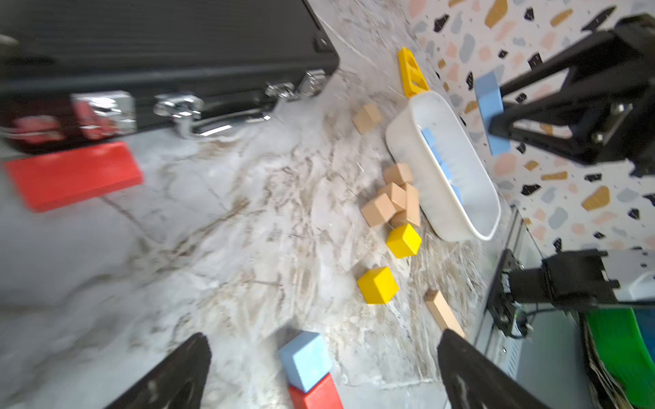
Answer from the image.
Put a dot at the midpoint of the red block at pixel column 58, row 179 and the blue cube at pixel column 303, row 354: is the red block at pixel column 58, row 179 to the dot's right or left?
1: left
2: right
1
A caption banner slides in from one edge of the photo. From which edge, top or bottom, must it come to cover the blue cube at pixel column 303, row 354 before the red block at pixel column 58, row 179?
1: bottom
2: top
1
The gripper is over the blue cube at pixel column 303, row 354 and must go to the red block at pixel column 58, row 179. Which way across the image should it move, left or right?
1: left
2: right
1
